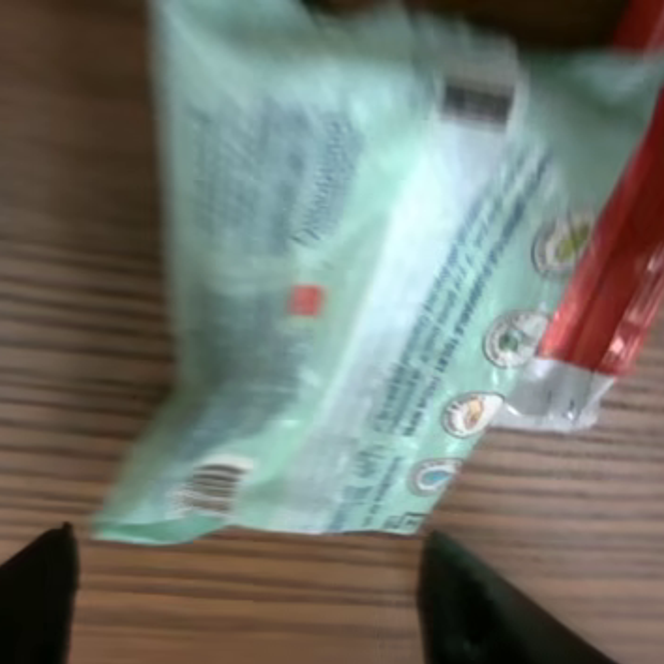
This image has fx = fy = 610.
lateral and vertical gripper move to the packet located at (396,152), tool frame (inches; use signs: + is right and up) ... 0.8, 2.3
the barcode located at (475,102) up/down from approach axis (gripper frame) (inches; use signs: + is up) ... 2.6
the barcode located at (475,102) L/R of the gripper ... right
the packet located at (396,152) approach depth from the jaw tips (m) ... 0.016
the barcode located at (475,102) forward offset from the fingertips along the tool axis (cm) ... 1.6
